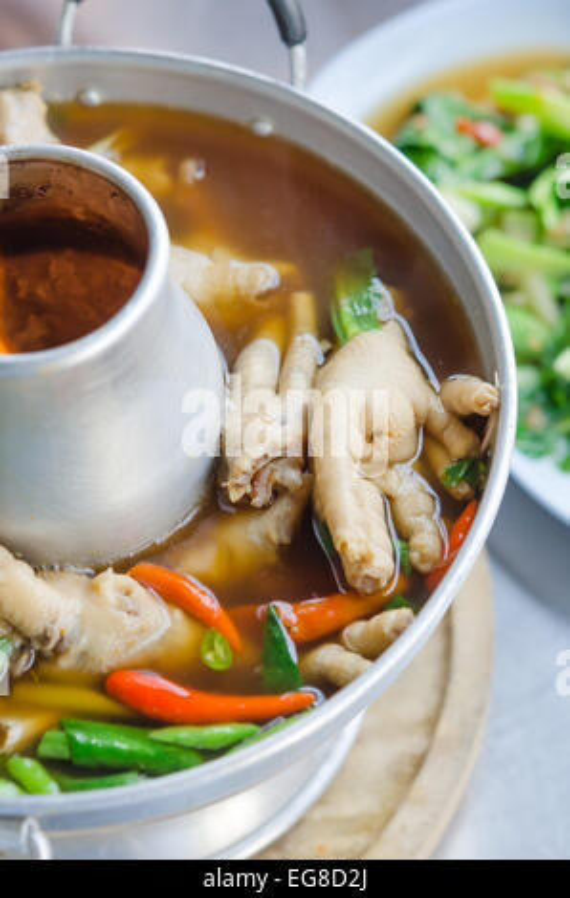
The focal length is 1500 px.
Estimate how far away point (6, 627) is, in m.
0.46
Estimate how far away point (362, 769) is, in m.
0.57
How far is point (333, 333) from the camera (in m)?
0.52
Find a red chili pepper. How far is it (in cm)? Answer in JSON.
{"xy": [197, 702], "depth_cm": 46.0}
